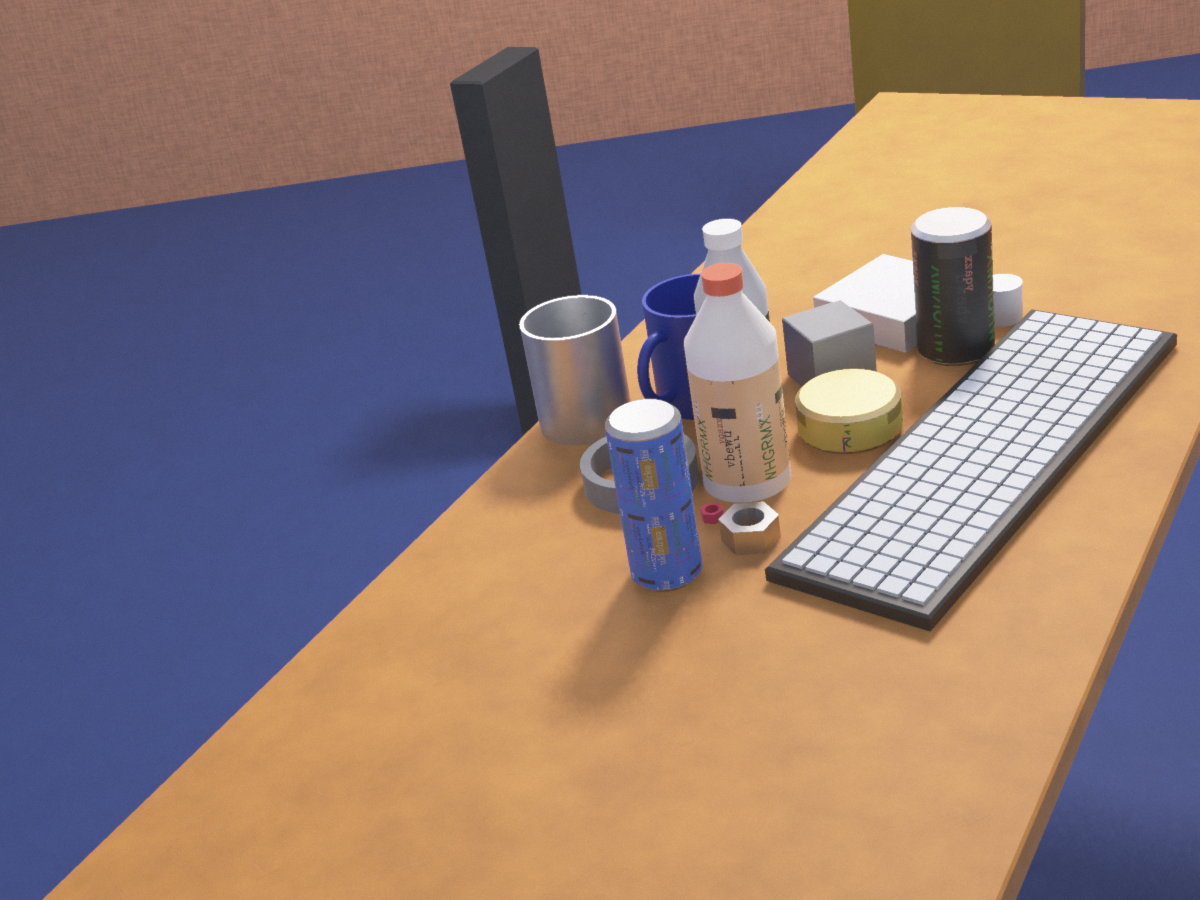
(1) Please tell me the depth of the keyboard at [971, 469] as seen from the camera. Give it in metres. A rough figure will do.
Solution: Around 1.2 m.
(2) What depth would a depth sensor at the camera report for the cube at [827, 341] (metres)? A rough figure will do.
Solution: Around 1.3 m.
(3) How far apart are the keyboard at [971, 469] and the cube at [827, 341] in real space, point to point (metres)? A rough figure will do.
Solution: Around 0.2 m.
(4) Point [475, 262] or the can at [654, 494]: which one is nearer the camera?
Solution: The can at [654, 494].
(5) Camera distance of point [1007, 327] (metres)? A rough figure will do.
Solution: Around 1.4 m.
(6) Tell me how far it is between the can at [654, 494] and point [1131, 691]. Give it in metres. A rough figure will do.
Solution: Around 1.3 m.
